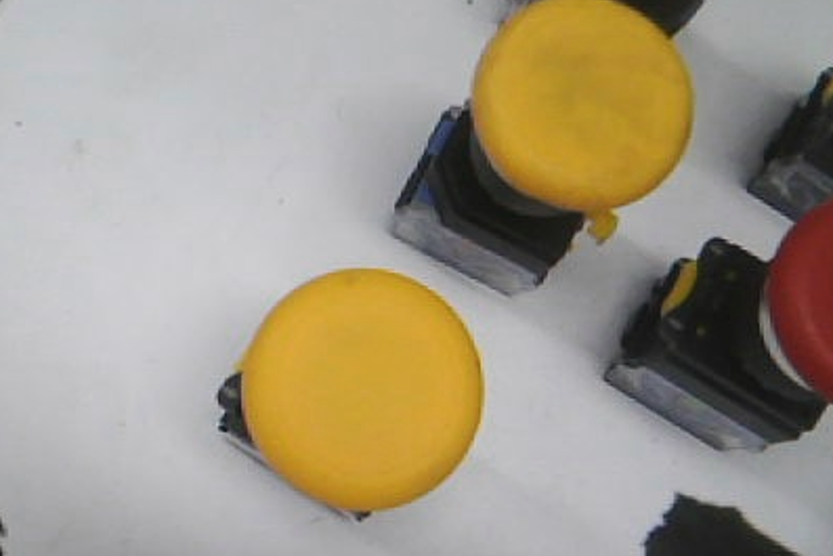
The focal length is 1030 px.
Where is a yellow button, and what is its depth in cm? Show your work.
Position in the image: (361, 368)
Edge pixels: (265, 323), (462, 455)
Apparent size = √((462 - 265)² + (455 - 323)²) = 237 px
Physical size ≈ 3.7 cm
Distance = focal length · physical size / apparent size = 1030 · 3.7 / 237 = 16.1 cm
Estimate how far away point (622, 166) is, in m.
0.172
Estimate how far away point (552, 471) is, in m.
0.237
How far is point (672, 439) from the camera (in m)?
0.241
